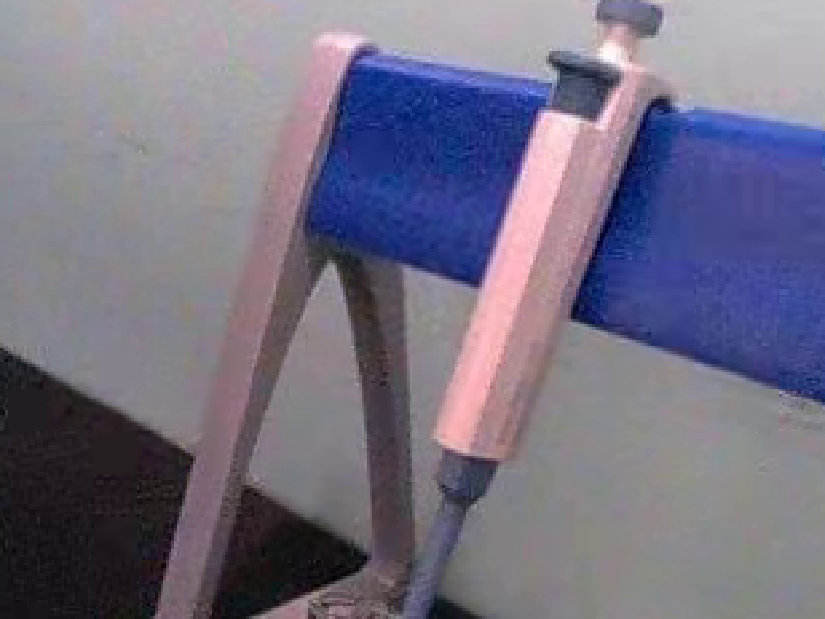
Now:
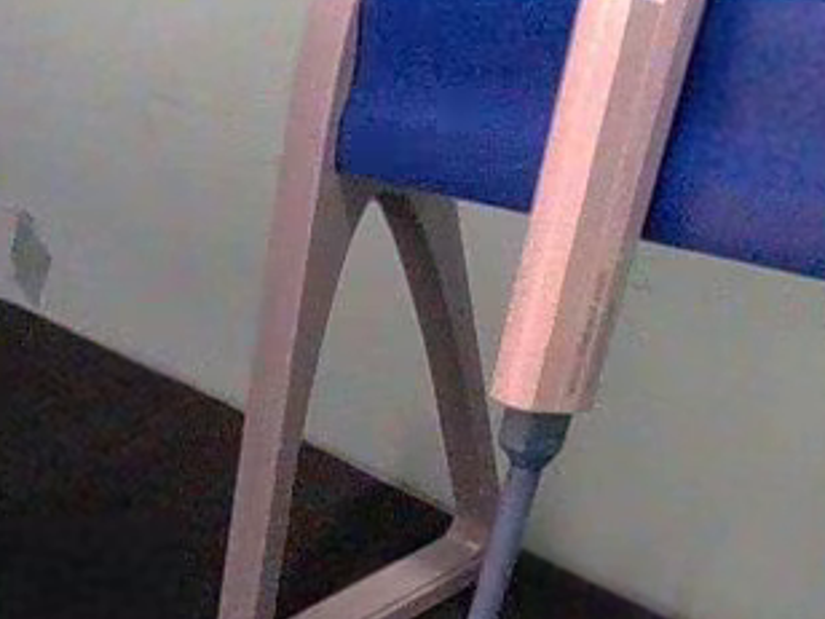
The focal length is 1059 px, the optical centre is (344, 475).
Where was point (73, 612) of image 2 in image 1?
[6, 616]
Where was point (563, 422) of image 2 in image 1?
[491, 468]
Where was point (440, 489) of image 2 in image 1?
[360, 529]
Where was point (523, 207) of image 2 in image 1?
[473, 282]
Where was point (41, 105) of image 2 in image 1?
[4, 134]
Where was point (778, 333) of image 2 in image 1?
[673, 413]
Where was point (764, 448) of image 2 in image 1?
[655, 514]
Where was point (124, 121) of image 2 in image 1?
[87, 159]
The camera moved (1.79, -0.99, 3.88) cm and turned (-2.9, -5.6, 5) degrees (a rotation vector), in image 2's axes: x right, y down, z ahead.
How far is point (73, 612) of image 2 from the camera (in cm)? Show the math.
In image 1: (6, 616)
Lens distortion: small
Without the rotation = (6, 616) rotated by (2.9, 5.6, -5) degrees = (129, 582)
Disparity in x = 129 − 73 = 56 px
Pixels from centre = 129 − 344 = -215 px
Depth = (focal length × move right − pixels from centre × move ahead) ÷ disparity = (1059 × 1.79 − (-215) × 3.88) ÷ 56 = (1895.61 − (-834.2)) ÷ 56 = 2729.81 ÷ 56 = 48.7 cm
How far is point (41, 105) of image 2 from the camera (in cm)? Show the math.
In image 1: (4, 134)
Lens distortion: small
Without the rotation = (4, 134) rotated by (2.9, 5.6, -5) degrees = (80, 111)
Disparity in x = 80 − 41 = 39 px
Pixels from centre = 80 − 344 = -264 px
Depth = (focal length × move right − pixels from centre × move ahead) ÷ disparity = (1059 × 1.79 − (-264) × 3.88) ÷ 39 = (1895.61 − (-1024.32)) ÷ 39 = 2919.93 ÷ 39 = 74.9 cm
